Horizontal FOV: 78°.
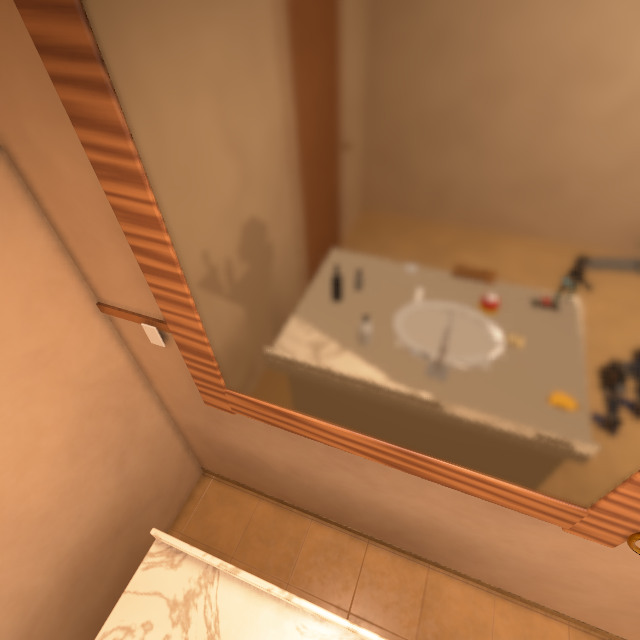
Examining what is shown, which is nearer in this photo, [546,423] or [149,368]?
[546,423]

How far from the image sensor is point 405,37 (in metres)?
0.45

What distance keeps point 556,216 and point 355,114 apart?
300 mm

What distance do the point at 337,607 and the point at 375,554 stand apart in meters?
0.30

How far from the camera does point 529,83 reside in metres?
0.43

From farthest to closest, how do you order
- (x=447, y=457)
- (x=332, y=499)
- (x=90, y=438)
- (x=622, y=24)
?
1. (x=332, y=499)
2. (x=90, y=438)
3. (x=447, y=457)
4. (x=622, y=24)

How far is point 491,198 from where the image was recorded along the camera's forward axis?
0.53 meters

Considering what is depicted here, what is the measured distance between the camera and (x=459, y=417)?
908 mm

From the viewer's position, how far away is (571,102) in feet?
1.41

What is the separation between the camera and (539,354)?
69.2 centimetres

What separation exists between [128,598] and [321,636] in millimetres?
594

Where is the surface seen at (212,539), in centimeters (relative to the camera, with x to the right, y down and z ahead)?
(-58.0, 118.5, 211.0)

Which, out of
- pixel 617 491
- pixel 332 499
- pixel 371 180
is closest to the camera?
pixel 371 180

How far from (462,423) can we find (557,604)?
1483 millimetres

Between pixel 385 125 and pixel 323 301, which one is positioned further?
pixel 323 301

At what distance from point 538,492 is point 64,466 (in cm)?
151.2

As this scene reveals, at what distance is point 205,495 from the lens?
7.454ft

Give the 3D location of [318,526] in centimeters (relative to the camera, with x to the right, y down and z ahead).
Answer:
(-0.8, 112.7, 213.3)

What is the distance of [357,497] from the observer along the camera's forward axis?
1727 mm

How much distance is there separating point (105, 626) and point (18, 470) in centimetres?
53.4

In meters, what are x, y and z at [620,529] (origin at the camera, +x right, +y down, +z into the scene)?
(0.746, 0.520, 0.971)

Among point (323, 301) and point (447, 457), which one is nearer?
point (323, 301)

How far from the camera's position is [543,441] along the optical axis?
0.85 m
